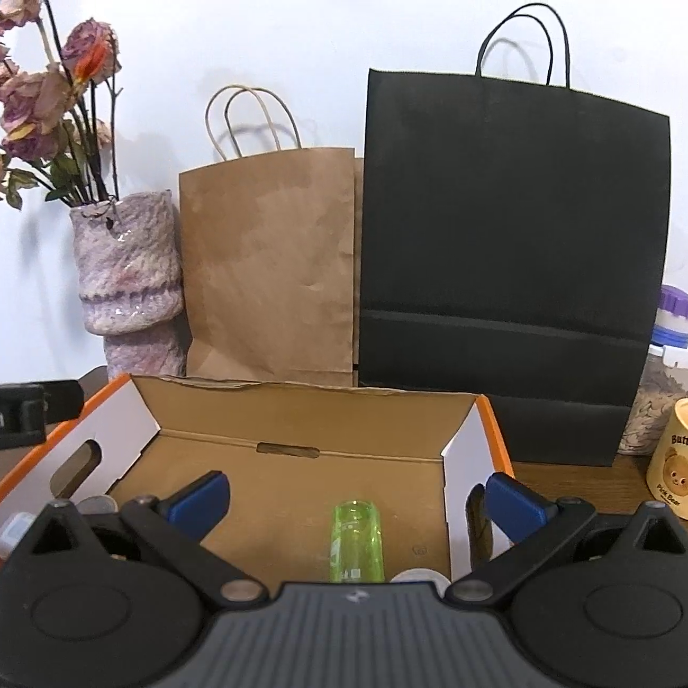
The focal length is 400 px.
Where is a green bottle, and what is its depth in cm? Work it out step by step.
Position in the image: (356, 526)
Edge pixels: (331, 542), (381, 542)
Size in pixels = 381 - 331 = 50 px
Physical size ~ 3.0 cm
Distance = focal length * physical size / size in pixels = 400 * 3.0 / 50 = 24.0 cm
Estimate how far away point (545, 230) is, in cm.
25.7
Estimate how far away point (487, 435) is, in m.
0.264
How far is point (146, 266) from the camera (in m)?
0.360
